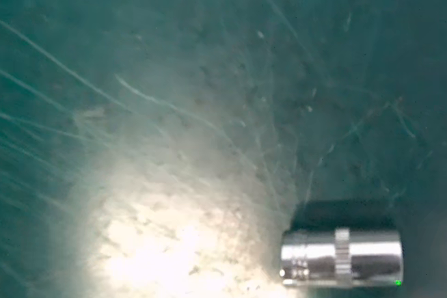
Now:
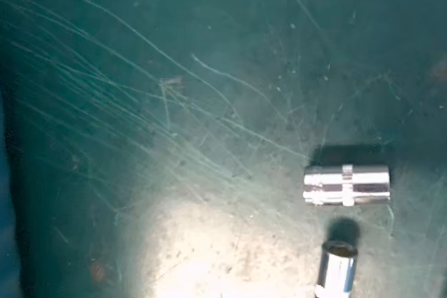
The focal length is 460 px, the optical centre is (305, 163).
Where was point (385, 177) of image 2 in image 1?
[395, 247]
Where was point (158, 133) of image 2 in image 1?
[76, 184]
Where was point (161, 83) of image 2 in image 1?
[75, 116]
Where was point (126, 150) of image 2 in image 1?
[35, 207]
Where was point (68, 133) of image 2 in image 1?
out of view
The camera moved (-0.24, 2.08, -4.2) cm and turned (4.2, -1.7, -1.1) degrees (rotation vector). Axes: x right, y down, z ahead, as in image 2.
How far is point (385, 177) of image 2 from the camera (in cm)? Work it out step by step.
Same point in image 1: (395, 247)
Lens distortion: small, but non-square pixels can throw off triangulation
Depth by eye ≈ 13.7 cm
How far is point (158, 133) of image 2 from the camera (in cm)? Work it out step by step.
Same point in image 1: (76, 184)
Lens distortion: small
Corrected for the turn = (76, 184) rotated by (-4.2, 1.7, 1.1) degrees = (91, 213)
Parallax in y = 213 - 133 = 80 px
Pixels from centre = 213 - 163 = 50 px
Depth = (focal length · move down - pixels from centre · move ahead) / parallax = (460 · 2.08 - 50 · (-4.2)) / 80 = (956.8 - (-210)) / 80 = 1166.8 / 80 = 14.6 cm
